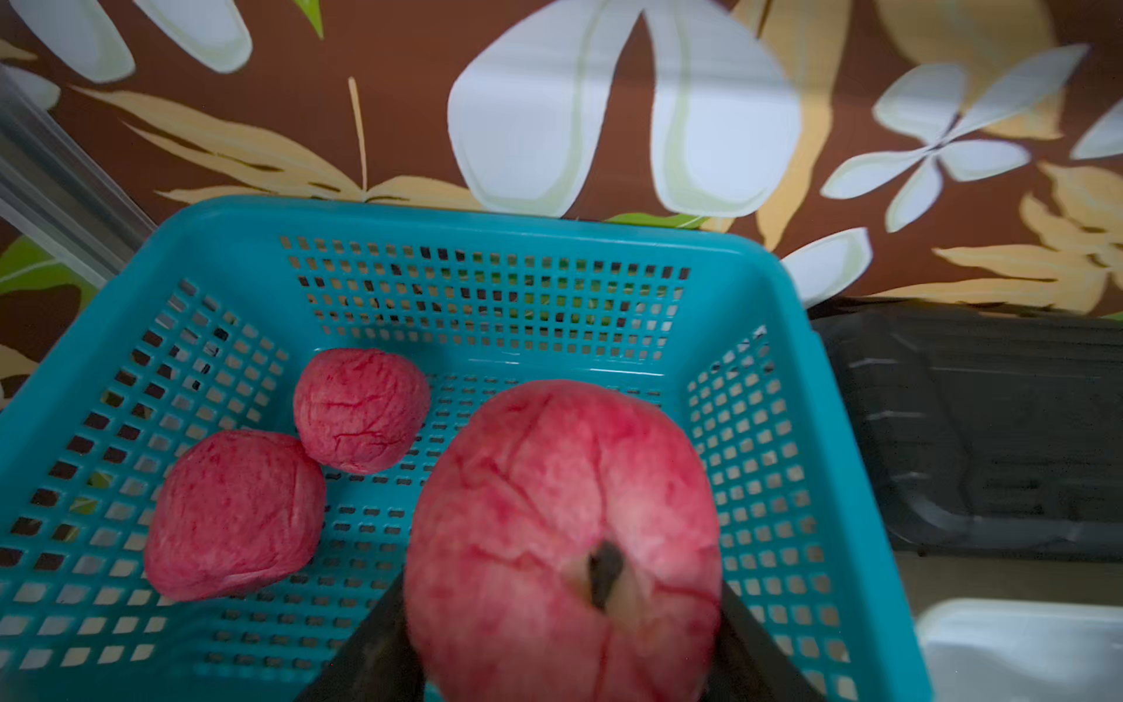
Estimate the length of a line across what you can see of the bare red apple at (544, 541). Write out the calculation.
Physical size ~ 5.2 cm
Opposite edges: (410, 541), (718, 541)
Size in the image = 718 - 410 = 308 px
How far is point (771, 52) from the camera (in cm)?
17.2
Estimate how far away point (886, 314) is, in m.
0.261
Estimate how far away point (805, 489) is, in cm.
17.5
